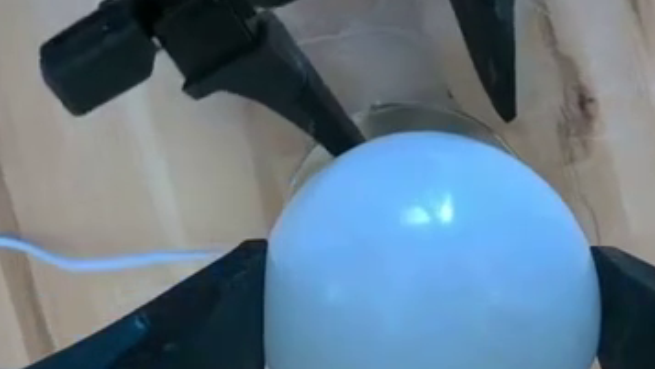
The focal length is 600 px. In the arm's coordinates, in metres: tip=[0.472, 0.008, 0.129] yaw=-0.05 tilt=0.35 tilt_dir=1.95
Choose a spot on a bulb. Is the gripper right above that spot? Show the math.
Bulb: at (426, 303)
Spot straight below the gripper: (416, 274)
Offset right in the picture: about 0.003 m
Offset up in the picture: about 0.000 m
Picture right, in the arm's axes = (cos(yaw), sin(yaw)) = (cos(-0.05), sin(-0.05)) = (0.999, -0.050)
Picture up, in the arm's axes = (-sin(yaw), cos(yaw)) = (0.050, 0.999)
Move = offset right * picture right + offset up * picture up = 0.003 * (0.999, -0.050) + 0.000 * (0.050, 0.999) = (0.003, 0.000) m
Target = tip + move = (0.472, 0.008) + (0.003, 0.000) = (0.475, 0.008) m
Distance to move = sqrt(0.003^2 + 0.000^2) = 0.003 m
Lined up (within 0.02 m)? 0.003 < 0.02, so yes
